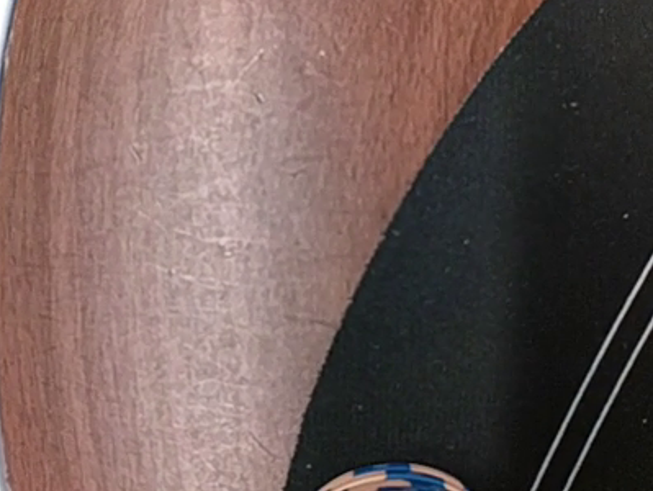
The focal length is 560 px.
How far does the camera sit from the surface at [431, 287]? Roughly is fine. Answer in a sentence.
The surface at [431, 287] appears at a camera distance of 4 inches.
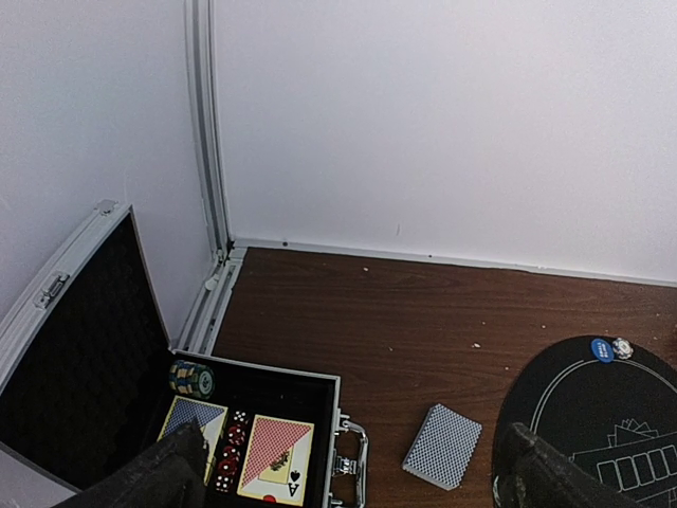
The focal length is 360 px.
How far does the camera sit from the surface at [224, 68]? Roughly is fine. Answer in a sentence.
The surface at [224, 68] appears at a camera distance of 17 inches.
